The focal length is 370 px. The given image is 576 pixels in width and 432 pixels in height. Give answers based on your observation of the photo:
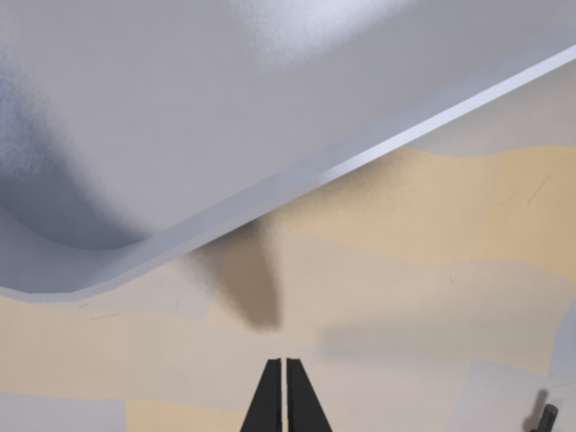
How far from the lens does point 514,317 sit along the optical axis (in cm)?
15.4

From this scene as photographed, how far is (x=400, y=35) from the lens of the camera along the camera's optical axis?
0.384 ft

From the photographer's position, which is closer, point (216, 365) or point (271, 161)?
point (271, 161)

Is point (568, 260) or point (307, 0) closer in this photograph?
point (307, 0)

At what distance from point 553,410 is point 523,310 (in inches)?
1.97

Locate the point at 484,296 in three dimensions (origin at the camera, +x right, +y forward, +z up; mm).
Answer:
(79, 150, -32)

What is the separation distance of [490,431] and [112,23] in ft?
0.73

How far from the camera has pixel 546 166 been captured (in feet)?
0.44

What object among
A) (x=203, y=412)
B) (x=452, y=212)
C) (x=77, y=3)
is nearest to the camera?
(x=77, y=3)

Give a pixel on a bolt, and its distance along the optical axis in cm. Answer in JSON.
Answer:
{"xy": [547, 418], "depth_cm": 16.3}

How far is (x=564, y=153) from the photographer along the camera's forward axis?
0.13 metres

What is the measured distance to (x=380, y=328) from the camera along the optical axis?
15.3 centimetres

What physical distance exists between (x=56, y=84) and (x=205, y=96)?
0.05 m

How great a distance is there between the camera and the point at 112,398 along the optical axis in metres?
0.16

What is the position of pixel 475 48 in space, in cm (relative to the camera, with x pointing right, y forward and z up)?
(6.0, 11.9, 5.4)

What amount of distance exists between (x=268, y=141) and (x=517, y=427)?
0.565 feet

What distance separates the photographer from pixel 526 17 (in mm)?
117

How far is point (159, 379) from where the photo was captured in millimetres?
157
